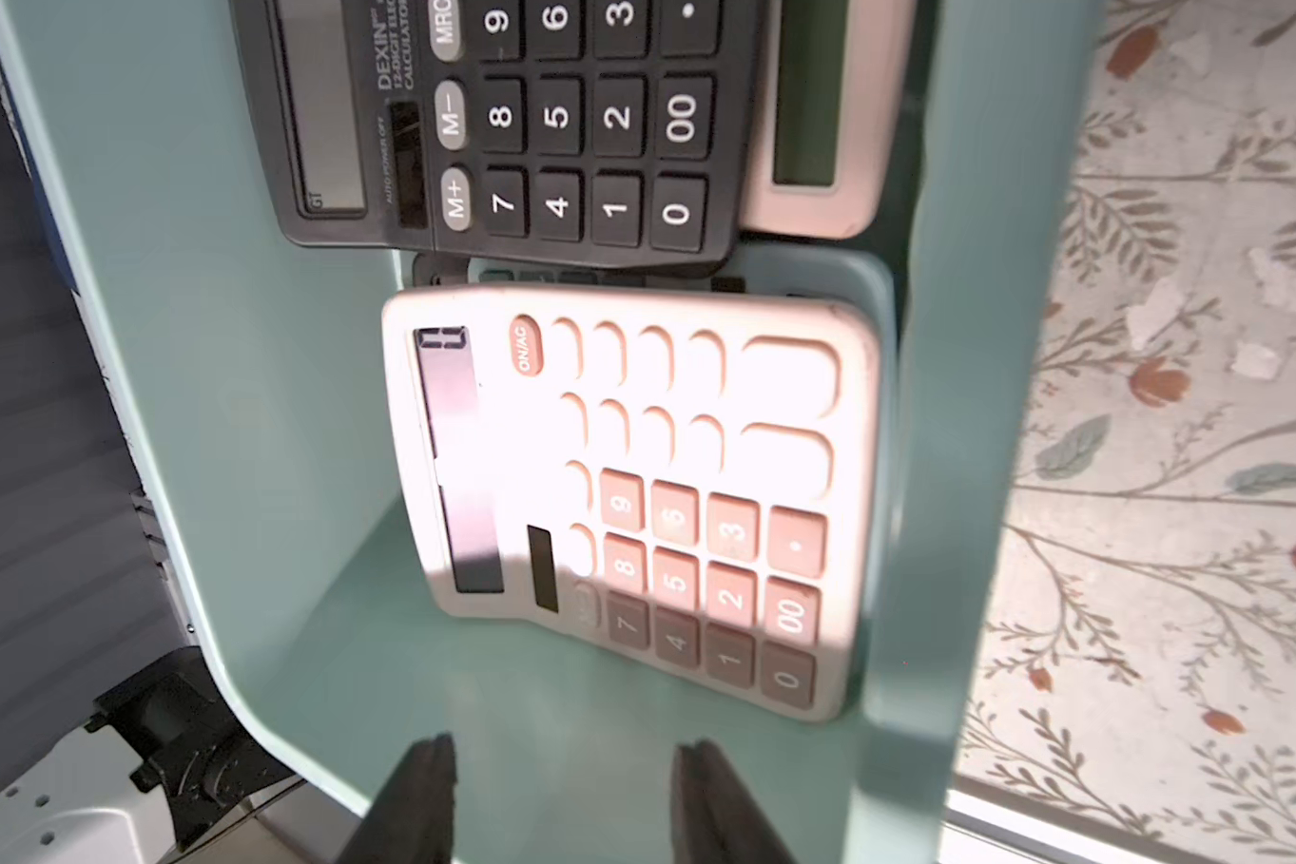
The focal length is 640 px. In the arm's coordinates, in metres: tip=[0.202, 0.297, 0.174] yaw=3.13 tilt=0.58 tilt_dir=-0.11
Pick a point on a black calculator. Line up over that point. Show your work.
Black calculator: at (551, 67)
Going straight down, the gripper lands at: (776, 479)
Offset right in the picture: about -0.071 m
Offset up in the picture: about 0.094 m
Picture right, in the arm's axes = (cos(yaw), sin(yaw)) = (cos(3.13), sin(3.13)) = (-1.000, 0.012)
Picture up, in the arm's axes = (-sin(yaw), cos(yaw)) = (-0.012, -1.000)
Move = offset right * picture right + offset up * picture up = -0.071 * (-1.000, 0.012) + 0.094 * (-0.012, -1.000) = (0.070, -0.095) m
Target = tip + move = (0.202, 0.297) + (0.070, -0.095) = (0.272, 0.202) m
Length of the move = sqrt(0.070^2 + (-0.095)^2) = 0.118 m
Lined up already (within 0.02 m)? 0.118 >= 0.02, so no
